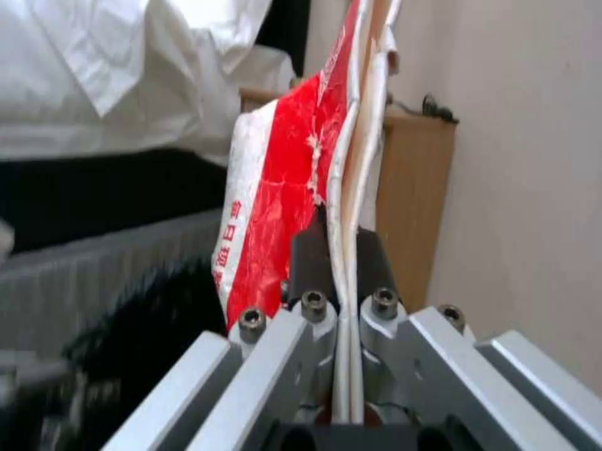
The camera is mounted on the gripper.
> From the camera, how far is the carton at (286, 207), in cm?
16.1cm
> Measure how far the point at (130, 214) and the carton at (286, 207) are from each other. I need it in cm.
63.2cm
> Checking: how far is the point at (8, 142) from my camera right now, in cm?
47.2cm
